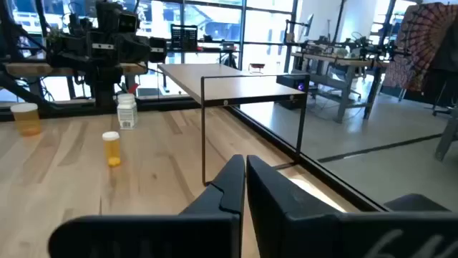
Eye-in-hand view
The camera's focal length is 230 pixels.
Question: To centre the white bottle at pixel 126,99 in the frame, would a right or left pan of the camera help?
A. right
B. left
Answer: B

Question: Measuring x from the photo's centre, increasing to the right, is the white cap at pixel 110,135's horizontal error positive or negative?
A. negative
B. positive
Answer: A

